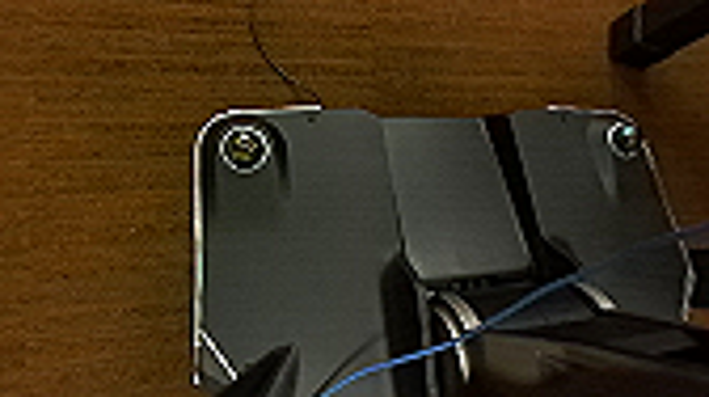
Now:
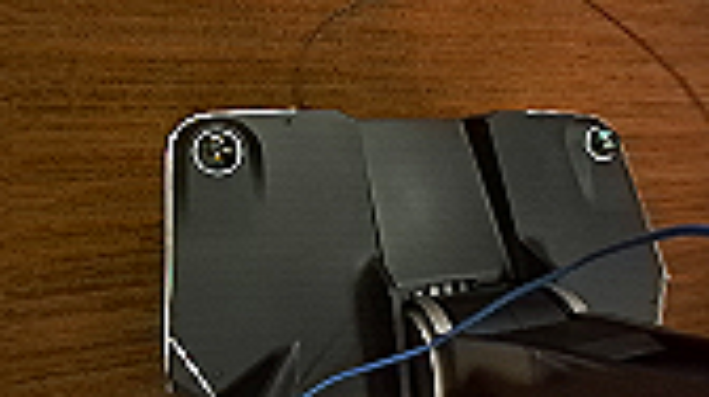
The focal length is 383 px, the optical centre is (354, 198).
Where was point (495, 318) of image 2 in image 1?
[523, 314]
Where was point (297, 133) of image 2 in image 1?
[321, 130]
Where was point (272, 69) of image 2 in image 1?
[291, 68]
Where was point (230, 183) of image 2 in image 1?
[256, 179]
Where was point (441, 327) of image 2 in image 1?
[468, 320]
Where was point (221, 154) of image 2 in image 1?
[247, 150]
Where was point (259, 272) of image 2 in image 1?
[286, 266]
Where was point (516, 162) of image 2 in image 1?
[538, 159]
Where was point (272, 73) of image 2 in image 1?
[291, 72]
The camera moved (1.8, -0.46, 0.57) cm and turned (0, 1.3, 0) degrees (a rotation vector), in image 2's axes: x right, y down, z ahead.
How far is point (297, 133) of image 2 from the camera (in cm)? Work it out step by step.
Match in image 1: (321, 130)
Lens distortion: small
Corrected for the turn = (321, 130) rotated by (0, -1.3, 0) degrees = (312, 130)
Parallax in x = 312 - 297 = 15 px
Pixels from centre = 312 - 354 = -42 px
Depth = (focal length · move right - pixels from centre · move ahead) / parallax = (383 · 1.8 - (-42) · 0.57) / 15 = (689.4 - (-23.94)) / 15 = 713.34 / 15 = 47.6 cm
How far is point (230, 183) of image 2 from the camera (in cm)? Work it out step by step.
Match in image 1: (256, 179)
Lens distortion: small
Corrected for the turn = (256, 179) rotated by (0, -1.3, 0) degrees = (247, 179)
Parallax in x = 247 - 230 = 17 px
Pixels from centre = 247 - 354 = -107 px
Depth = (focal length · move right - pixels from centre · move ahead) / parallax = (383 · 1.8 - (-107) · 0.57) / 17 = (689.4 - (-60.99)) / 17 = 750.39 / 17 = 44.1 cm
